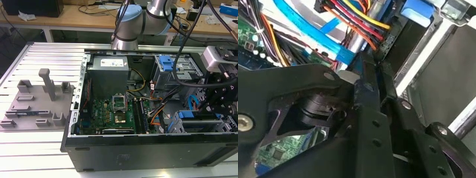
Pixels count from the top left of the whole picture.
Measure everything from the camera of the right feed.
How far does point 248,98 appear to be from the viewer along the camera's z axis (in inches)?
3.02

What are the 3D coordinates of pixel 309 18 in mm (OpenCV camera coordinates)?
(-57, -85, 311)

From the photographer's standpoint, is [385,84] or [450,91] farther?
[450,91]

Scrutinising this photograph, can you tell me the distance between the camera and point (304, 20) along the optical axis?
0.520ft

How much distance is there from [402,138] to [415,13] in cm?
7.1

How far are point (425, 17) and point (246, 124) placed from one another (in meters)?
0.111

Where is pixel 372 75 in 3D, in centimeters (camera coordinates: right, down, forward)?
(0.8, -0.7, 13.0)

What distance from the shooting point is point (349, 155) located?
78 millimetres

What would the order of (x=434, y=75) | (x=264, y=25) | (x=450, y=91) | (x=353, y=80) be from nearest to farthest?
(x=353, y=80) → (x=450, y=91) → (x=264, y=25) → (x=434, y=75)

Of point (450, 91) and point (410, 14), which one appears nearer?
point (410, 14)

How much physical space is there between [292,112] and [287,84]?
0.018m

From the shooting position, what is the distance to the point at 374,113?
0.313ft

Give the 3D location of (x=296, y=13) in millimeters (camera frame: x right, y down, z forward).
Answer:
(-38, -48, 164)

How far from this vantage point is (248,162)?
69 mm

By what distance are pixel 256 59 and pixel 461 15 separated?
24.8 centimetres

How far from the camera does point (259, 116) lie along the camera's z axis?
0.073 m

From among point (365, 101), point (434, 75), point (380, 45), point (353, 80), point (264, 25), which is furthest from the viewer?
point (434, 75)

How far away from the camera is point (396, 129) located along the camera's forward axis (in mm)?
115

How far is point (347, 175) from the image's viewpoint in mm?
71

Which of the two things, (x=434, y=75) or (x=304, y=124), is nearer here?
(x=304, y=124)

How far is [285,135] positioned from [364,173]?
49mm

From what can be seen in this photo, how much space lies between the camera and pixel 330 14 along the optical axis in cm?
30.6
